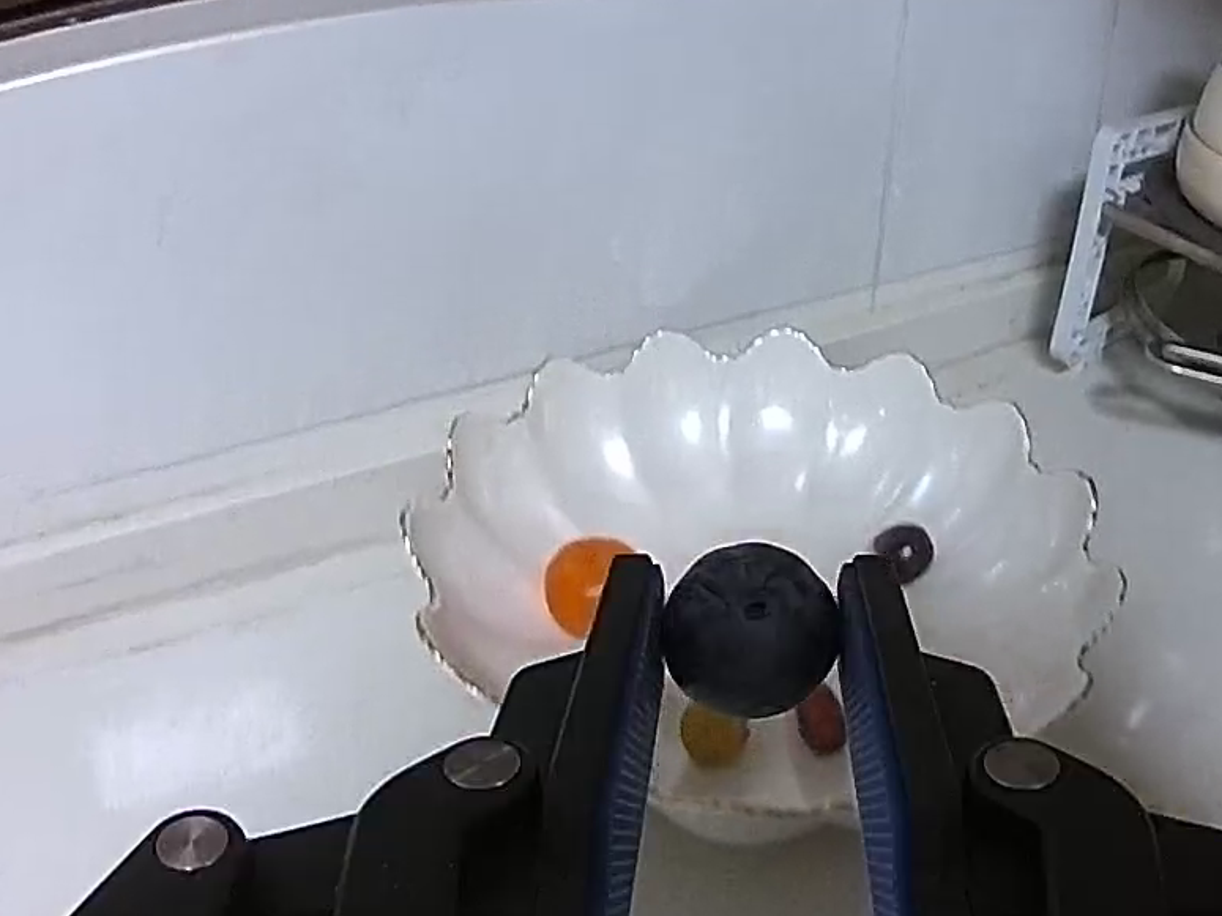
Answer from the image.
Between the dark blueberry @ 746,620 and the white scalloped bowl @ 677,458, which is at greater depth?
The white scalloped bowl.
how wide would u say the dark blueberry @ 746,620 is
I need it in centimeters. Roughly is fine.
Around 2 centimeters.
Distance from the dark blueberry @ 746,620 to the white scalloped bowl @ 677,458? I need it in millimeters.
Around 369 millimeters.
